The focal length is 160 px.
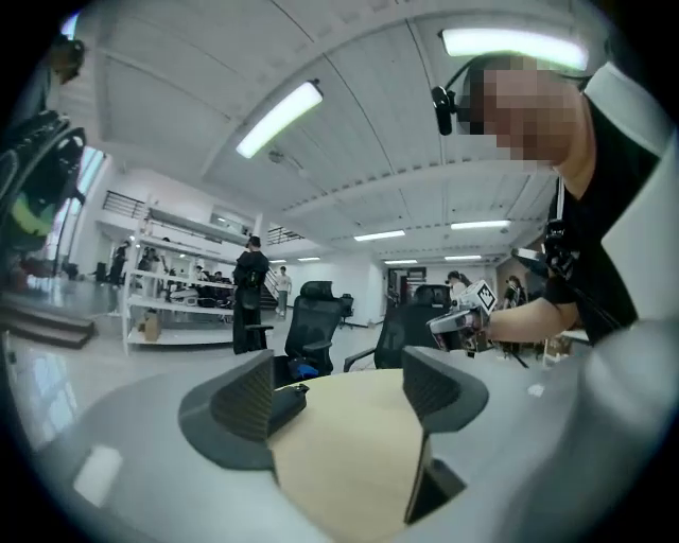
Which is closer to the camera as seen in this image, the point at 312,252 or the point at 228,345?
the point at 228,345

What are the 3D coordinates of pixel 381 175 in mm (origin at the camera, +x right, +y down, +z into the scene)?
(674, -1505, 2269)

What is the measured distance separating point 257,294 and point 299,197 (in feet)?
6.89

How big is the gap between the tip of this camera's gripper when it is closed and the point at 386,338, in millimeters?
1166

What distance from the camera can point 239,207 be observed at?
2.80m

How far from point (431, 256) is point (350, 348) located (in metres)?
4.17

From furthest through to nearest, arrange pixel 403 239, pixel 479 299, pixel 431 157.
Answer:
pixel 403 239, pixel 431 157, pixel 479 299

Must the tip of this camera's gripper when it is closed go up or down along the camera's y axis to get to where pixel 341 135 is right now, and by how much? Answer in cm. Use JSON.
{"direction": "up", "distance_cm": 171.5}

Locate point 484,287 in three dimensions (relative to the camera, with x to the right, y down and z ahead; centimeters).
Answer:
(35.7, 4.3, 31.2)

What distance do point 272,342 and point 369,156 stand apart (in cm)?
373.7

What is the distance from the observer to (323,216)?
3.82m

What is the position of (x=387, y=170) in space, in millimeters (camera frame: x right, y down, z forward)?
(740, -1518, 2131)

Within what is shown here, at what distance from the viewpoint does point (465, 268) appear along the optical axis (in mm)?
5123

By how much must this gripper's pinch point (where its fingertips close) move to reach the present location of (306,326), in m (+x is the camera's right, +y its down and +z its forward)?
(-0.287, 0.423, 1.204)

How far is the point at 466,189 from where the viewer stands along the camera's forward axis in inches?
84.64

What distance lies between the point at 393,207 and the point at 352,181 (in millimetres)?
1114

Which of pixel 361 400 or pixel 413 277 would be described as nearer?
pixel 361 400

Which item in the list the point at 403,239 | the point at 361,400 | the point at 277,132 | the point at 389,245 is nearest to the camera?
the point at 361,400

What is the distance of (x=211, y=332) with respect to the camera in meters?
2.22

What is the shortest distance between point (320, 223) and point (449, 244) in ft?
13.50

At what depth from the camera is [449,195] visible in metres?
2.43

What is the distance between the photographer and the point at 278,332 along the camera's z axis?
145.14 inches

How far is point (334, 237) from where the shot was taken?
506.4 centimetres

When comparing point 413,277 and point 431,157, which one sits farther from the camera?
point 413,277

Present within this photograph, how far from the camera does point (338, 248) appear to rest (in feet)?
18.04

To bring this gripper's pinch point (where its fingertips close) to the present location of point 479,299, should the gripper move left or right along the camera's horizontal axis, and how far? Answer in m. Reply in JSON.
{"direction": "right", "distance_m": 0.318}

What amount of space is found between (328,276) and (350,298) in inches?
48.12
